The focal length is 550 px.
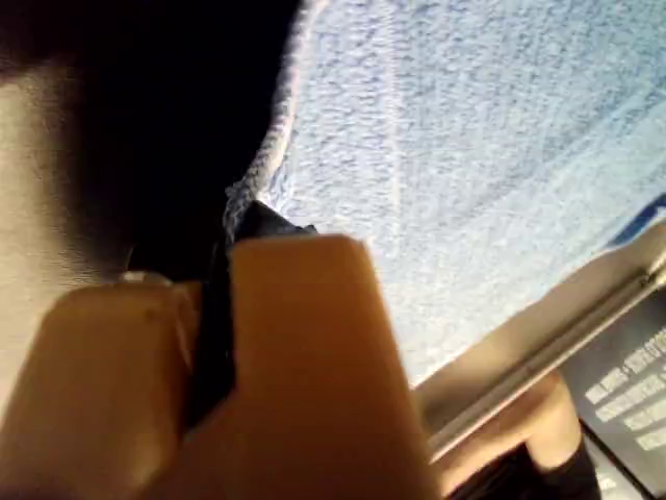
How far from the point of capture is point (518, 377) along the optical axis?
65.0 cm

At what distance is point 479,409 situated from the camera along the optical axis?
65.6cm
